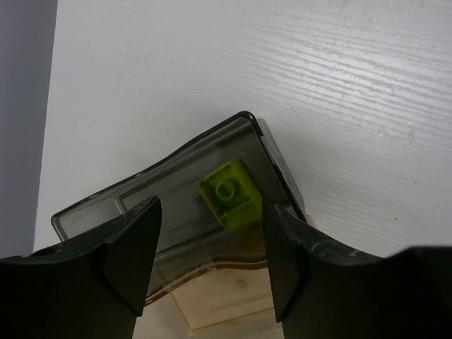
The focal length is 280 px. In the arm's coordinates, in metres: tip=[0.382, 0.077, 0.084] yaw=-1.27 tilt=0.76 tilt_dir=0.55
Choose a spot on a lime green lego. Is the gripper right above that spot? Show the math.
Lime green lego: at (228, 190)
Going straight down, the gripper lands at: (229, 185)
Offset right in the picture ≈ -0.001 m
Offset up in the picture ≈ -0.004 m
Picture right, in the arm's axes = (cos(yaw), sin(yaw)) = (cos(-1.27), sin(-1.27)) = (0.296, -0.955)
Picture up, in the arm's axes = (-sin(yaw), cos(yaw)) = (0.955, 0.296)
Move = offset right × picture right + offset up × picture up = -0.001 × (0.296, -0.955) + (-0.004) × (0.955, 0.296) = (-0.004, 0.000) m
Goal = tip + move = (0.382, 0.077) + (-0.004, 0.000) = (0.378, 0.077) m
Length of the move = √((-0.004)² + 0.000²) = 0.004 m
Lined up (within 0.02 m)? 0.004 < 0.02, so yes
